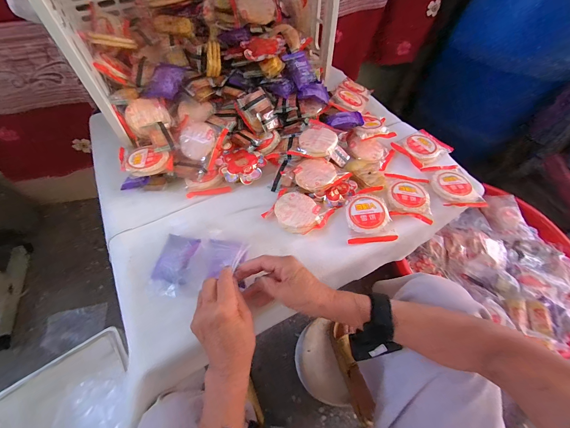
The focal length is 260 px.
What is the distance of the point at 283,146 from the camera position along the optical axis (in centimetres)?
53.9

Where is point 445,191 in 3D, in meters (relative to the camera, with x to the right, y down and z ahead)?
(0.312, -0.044, 0.498)

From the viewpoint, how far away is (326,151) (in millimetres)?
506

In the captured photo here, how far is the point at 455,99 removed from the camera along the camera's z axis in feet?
3.88

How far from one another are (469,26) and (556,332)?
105.8 centimetres

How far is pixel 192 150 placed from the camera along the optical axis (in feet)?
1.68

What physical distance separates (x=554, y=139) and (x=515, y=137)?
14.7cm

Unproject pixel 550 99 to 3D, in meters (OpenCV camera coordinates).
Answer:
(0.902, -0.387, 0.868)

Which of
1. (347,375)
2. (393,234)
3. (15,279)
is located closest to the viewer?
(393,234)

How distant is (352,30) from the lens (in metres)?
0.89

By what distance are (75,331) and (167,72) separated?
0.82 m

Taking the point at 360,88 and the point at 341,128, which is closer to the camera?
the point at 341,128

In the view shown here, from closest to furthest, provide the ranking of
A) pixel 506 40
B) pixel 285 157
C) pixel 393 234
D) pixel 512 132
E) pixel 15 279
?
pixel 393 234 → pixel 285 157 → pixel 15 279 → pixel 506 40 → pixel 512 132

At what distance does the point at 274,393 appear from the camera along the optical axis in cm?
71.6

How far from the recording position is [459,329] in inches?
12.13

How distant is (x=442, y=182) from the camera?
1.681 feet

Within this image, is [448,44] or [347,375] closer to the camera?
[347,375]

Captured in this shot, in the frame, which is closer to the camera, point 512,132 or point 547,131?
point 547,131

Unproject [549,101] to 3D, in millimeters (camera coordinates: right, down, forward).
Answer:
(901, -381, 870)

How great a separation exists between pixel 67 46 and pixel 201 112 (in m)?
0.22

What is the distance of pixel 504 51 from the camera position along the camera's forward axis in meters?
0.91

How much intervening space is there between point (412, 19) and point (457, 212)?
0.85 meters

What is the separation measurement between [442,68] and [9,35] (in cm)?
147.4
